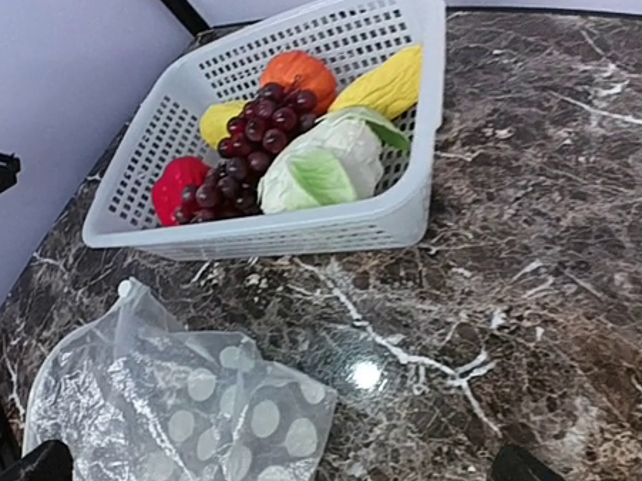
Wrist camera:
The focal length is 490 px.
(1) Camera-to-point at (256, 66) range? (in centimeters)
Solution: It's roughly 51.3 cm from the lens.
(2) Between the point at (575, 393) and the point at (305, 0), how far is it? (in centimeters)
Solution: About 64.4 cm.
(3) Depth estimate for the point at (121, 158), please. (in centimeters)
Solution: Around 48.2 cm.
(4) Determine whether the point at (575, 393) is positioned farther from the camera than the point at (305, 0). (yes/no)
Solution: No.
